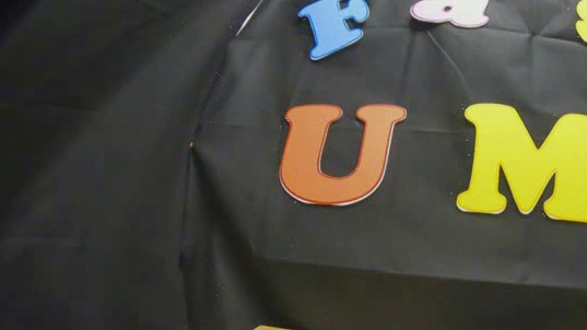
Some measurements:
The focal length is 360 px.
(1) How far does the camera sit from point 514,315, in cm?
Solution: 53.8 centimetres
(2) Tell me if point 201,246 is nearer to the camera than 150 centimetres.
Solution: yes
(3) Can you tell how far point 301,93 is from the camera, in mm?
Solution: 947 millimetres
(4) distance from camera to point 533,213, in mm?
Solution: 591 millimetres
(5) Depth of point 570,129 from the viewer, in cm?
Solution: 61.1 centimetres
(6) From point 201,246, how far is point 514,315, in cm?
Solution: 77.9 centimetres
